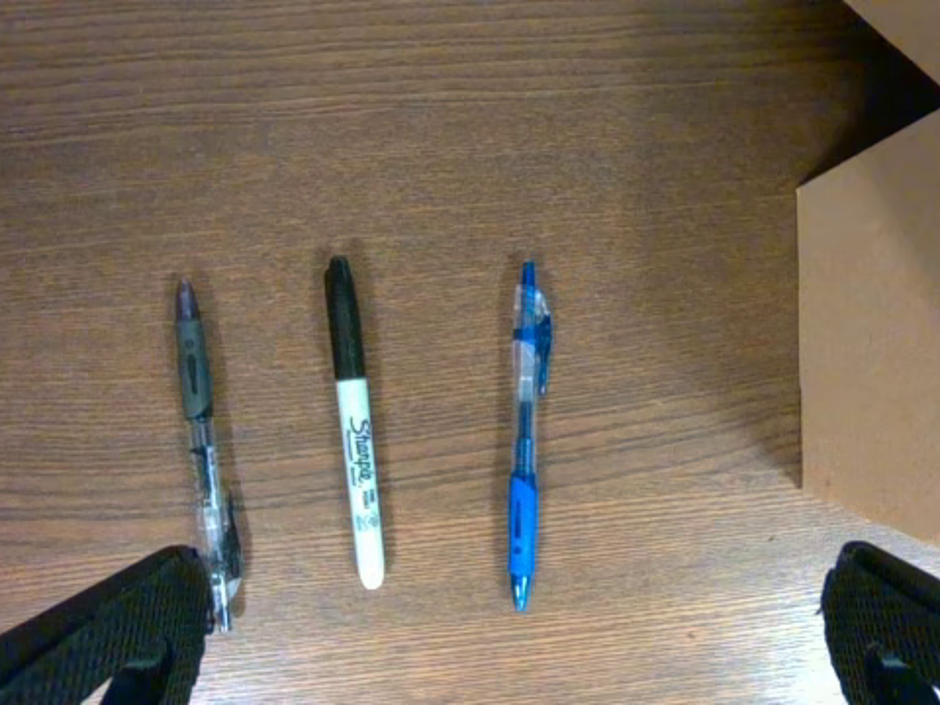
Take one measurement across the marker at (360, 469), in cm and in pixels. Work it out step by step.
Actual size ≈ 13.7 cm
Edge pixels: (337, 257), (373, 588)
Size in the image = √((373 − 337)² + (588 − 257)²) = 333 px
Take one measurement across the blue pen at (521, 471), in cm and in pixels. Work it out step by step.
Actual size ≈ 12.9 cm
Edge pixels: (513, 592), (536, 281)
Size in the image = √((536 − 513)² + (592 − 281)²) = 312 px
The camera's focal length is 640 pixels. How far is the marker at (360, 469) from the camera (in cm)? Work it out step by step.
Depth = focal length × actual size / size in the image = 640 × 13.7 / 333 = 26.3 cm
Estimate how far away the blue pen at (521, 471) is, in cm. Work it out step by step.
Depth = focal length × actual size / size in the image = 640 × 12.9 / 312 = 26.5 cm
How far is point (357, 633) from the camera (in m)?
0.266
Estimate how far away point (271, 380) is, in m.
0.266
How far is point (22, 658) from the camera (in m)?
0.062
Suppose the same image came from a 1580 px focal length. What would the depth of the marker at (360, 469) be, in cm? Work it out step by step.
Depth = focal length × actual size / size in the image = 1580 × 13.7 / 333 = 65.0 cm
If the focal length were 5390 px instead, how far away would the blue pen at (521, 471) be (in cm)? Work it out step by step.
Depth = focal length × actual size / size in the image = 5390 × 12.9 / 312 = 222.9 cm
